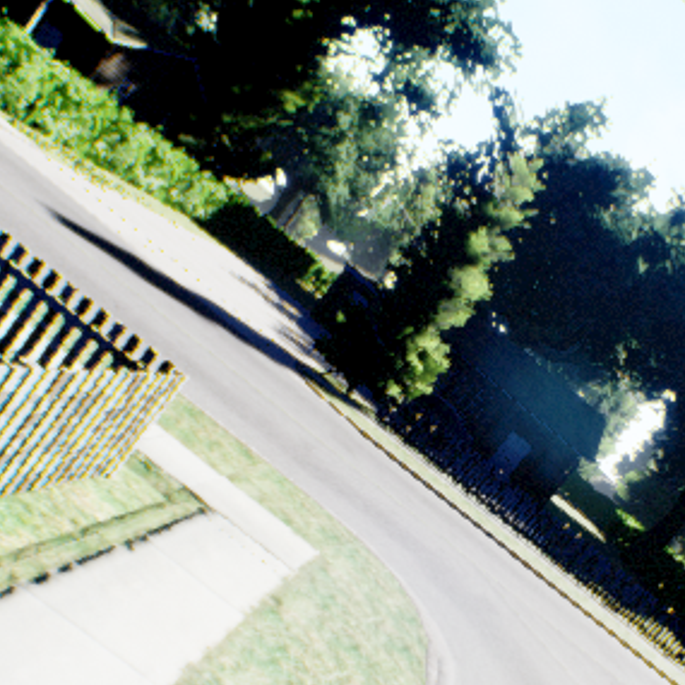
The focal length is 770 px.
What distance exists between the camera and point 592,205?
5592 cm

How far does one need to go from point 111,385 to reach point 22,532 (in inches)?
52.3

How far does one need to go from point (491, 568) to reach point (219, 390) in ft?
23.0

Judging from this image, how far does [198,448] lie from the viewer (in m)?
10.5

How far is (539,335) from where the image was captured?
6031 cm

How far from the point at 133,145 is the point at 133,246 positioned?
47.2ft

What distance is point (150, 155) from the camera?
123 feet

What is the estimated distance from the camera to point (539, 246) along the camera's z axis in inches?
2243

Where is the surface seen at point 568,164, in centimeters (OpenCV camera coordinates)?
(1644, -1259, 5650)

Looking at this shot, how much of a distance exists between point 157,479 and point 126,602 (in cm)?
279

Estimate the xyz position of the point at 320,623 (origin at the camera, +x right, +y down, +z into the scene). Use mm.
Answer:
(-232, 2919, 7812)

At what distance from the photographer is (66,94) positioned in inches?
1206

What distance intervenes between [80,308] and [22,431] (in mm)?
2547

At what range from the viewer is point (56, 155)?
29.0 meters

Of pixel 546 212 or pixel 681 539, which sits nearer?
pixel 546 212

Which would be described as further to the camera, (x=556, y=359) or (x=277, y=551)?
(x=556, y=359)

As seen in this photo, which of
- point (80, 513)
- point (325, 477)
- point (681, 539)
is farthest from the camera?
point (681, 539)

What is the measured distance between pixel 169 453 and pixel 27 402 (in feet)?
12.9

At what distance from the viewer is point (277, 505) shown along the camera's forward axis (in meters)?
10.4

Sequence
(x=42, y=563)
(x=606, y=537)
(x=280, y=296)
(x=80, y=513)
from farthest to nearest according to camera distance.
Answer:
1. (x=606, y=537)
2. (x=280, y=296)
3. (x=80, y=513)
4. (x=42, y=563)

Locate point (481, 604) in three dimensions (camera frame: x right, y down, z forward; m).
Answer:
(2.46, 4.65, 13.01)

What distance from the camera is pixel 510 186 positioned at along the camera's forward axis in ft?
80.8

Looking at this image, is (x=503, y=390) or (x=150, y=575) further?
(x=503, y=390)
